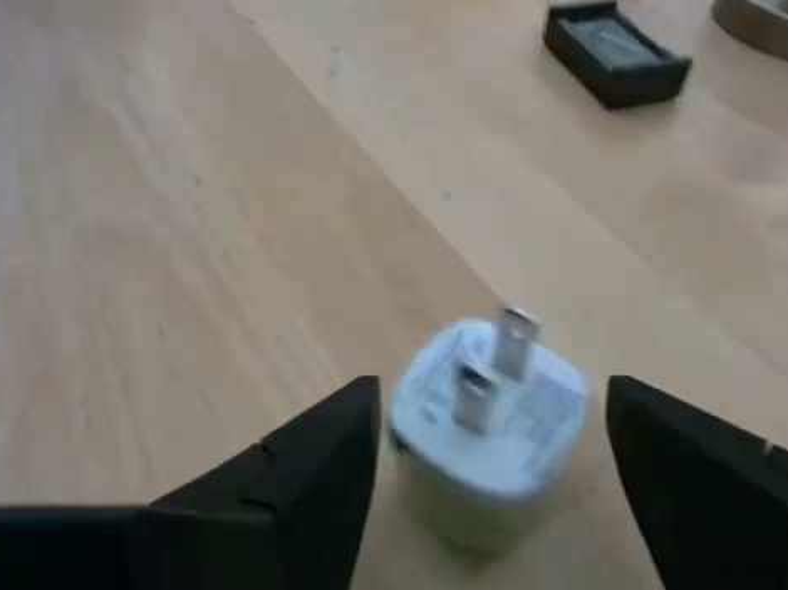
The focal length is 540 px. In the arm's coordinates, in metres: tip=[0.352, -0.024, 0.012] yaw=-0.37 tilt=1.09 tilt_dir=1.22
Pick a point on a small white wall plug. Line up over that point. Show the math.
Small white wall plug: at (487, 431)
Going straight down, the gripper lands at: (492, 396)
Offset right in the picture ≈ -0.002 m
Offset up in the picture ≈ -0.016 m
Picture right, in the arm's axes = (cos(yaw), sin(yaw)) = (cos(-0.37), sin(-0.37)) = (0.932, -0.362)
Picture up, in the arm's axes = (-sin(yaw), cos(yaw)) = (0.362, 0.932)
Move = offset right · picture right + offset up · picture up = -0.002 · (0.932, -0.362) + (-0.016) · (0.362, 0.932) = (-0.008, -0.014) m
Target = tip + move = (0.352, -0.024) + (-0.008, -0.014) = (0.344, -0.038) m
Length of the move = √((-0.008)² + (-0.014)²) = 0.016 m
Lined up to begin with (within 0.02 m)? 0.016 < 0.02, so yes
